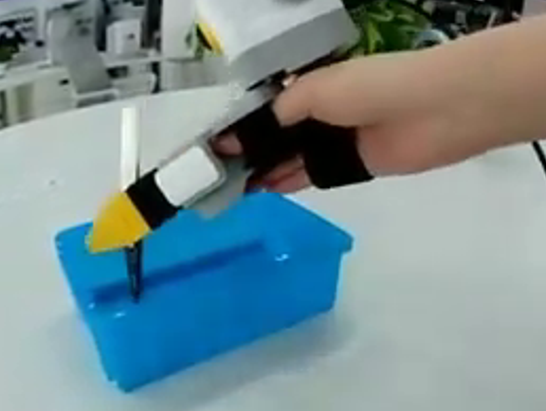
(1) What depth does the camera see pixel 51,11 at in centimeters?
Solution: 436.0
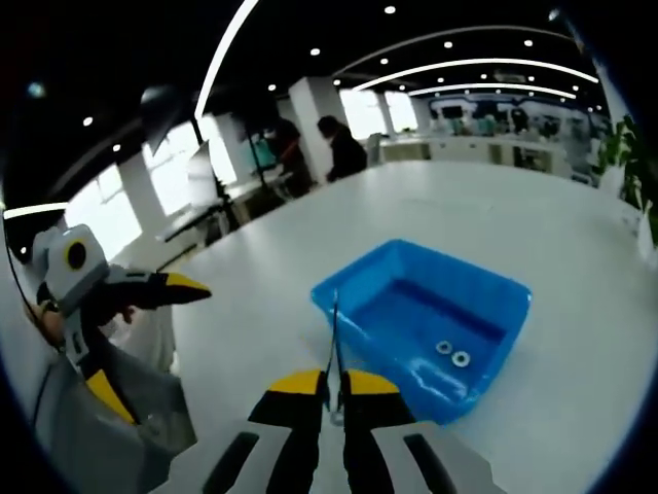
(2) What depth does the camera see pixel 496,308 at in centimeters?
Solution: 15.2
